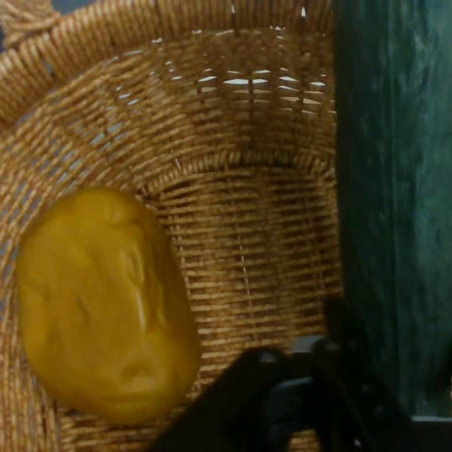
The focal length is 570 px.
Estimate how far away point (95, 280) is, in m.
0.203
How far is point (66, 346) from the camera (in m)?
0.200
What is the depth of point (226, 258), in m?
0.253
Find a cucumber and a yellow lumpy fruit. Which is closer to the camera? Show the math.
Cucumber: at (400, 188), depth: about 13.5 cm
Yellow lumpy fruit: at (104, 301), depth: about 20.1 cm
Depths: 13.5 < 20.1
Answer: cucumber
